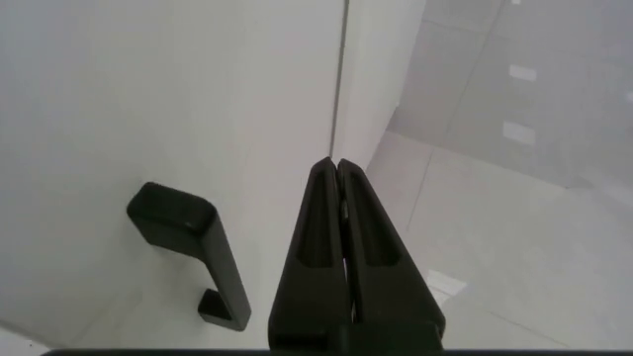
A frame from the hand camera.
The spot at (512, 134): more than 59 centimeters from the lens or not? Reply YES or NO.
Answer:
YES
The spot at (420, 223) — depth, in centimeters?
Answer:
It's 85.0 centimeters away.
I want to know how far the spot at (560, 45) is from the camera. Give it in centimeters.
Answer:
The spot at (560, 45) sits about 78.2 centimeters away.
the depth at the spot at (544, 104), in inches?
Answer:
That's 35.2 inches.
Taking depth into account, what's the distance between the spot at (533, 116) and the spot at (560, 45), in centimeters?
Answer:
About 20.7 centimeters.
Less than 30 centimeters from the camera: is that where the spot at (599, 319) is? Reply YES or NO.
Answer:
NO
